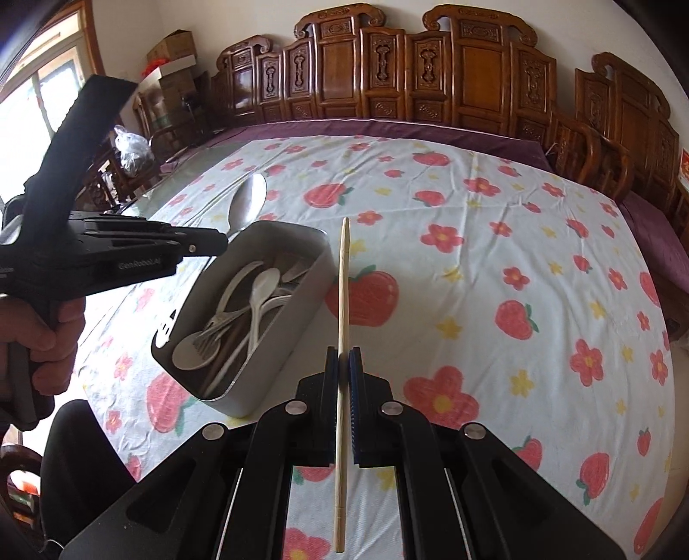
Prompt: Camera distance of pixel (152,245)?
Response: 10.5 centimeters

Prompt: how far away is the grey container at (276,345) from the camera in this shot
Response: 22.4 centimeters

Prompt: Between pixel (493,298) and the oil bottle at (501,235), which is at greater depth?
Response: I don't see an oil bottle.

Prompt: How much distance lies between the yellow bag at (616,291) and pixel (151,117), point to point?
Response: There isn't a yellow bag in this view.

